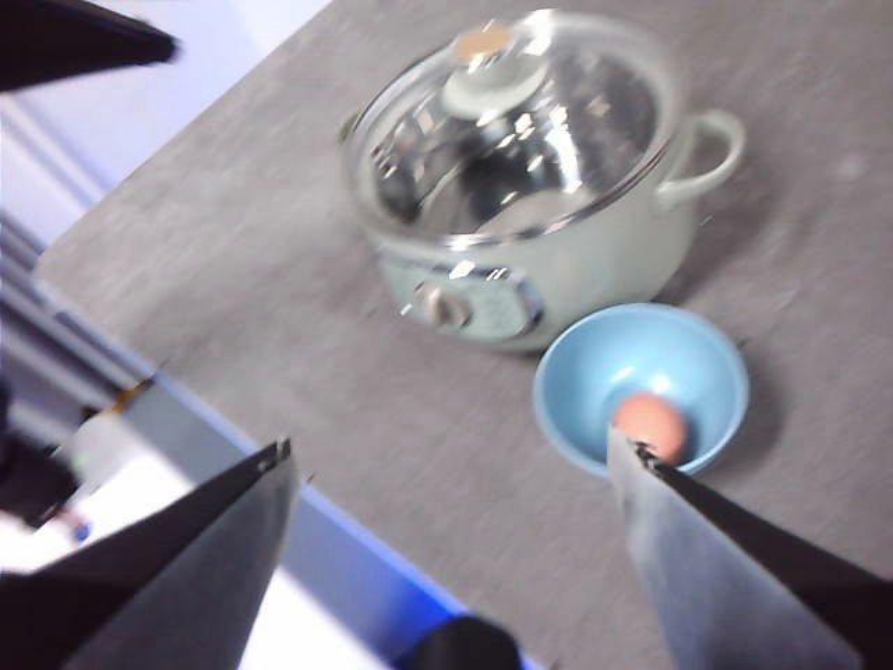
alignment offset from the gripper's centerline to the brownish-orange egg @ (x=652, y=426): right by 117 mm, then down by 117 mm
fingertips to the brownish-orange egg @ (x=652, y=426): 272 mm
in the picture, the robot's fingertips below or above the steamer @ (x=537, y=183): below
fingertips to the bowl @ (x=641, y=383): 315 mm
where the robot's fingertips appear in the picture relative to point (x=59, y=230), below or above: below
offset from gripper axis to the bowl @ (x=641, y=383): right by 124 mm, then down by 112 mm
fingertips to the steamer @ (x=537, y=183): 436 mm
